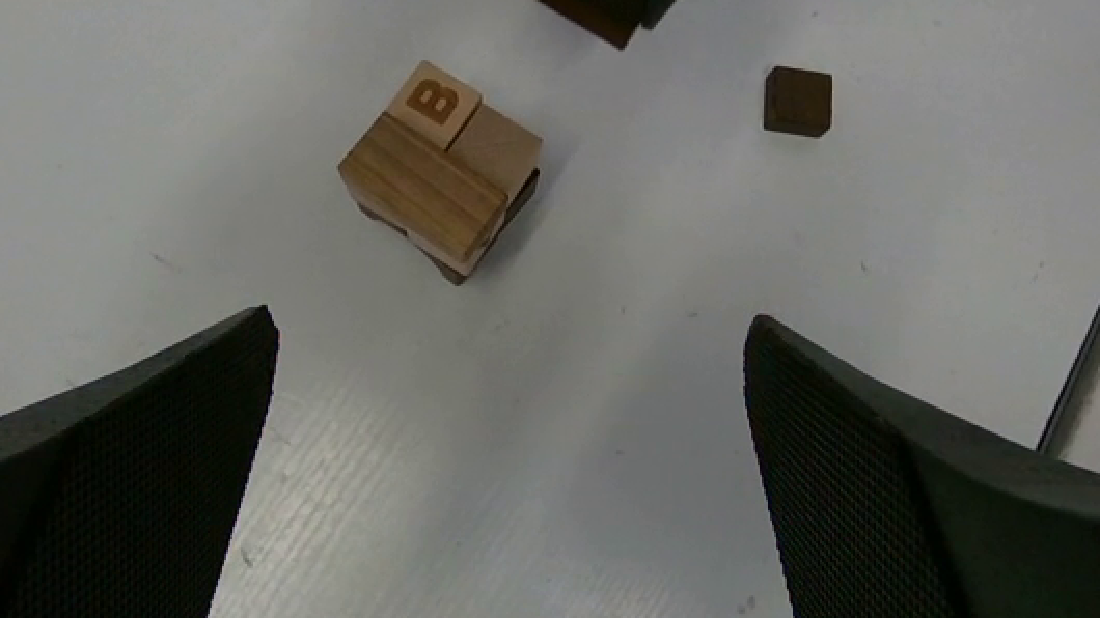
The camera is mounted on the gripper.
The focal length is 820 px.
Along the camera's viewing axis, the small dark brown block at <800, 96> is 40cm out.
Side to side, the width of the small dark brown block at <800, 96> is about 3cm.
